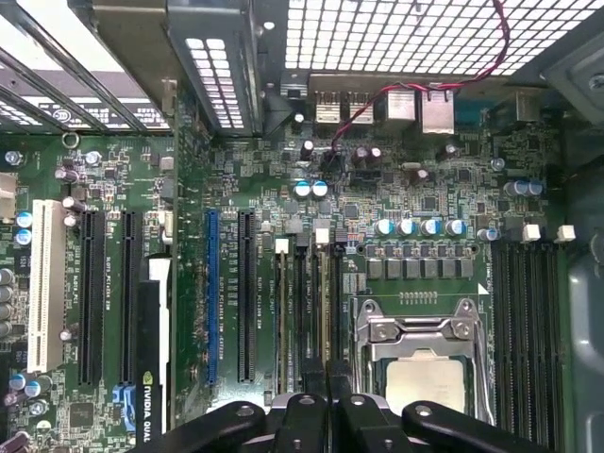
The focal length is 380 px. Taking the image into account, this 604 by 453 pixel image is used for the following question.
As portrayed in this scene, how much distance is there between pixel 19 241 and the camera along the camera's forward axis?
7.44 inches

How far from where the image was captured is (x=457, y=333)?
0.672 ft

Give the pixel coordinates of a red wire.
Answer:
[415,87]

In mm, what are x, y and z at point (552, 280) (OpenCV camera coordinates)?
(144, 28, 212)

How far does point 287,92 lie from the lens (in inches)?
7.38

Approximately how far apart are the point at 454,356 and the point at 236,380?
0.120 m

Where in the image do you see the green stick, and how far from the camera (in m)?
(284, 312), 0.203 m

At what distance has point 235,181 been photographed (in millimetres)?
208

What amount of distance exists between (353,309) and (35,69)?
0.176 meters

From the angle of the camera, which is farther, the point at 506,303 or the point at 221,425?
the point at 506,303

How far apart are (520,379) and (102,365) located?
0.754 feet

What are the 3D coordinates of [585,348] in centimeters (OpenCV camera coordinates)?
(16.2, 6.6, 20.9)

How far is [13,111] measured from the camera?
0.172 metres

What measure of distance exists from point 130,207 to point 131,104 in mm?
59

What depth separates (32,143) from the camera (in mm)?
201

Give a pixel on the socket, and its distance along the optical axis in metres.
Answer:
[420,362], 0.201 metres

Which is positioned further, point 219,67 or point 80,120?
point 80,120

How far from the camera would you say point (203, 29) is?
4.27 inches

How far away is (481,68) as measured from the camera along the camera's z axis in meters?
0.175

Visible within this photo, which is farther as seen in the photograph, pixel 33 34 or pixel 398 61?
pixel 398 61
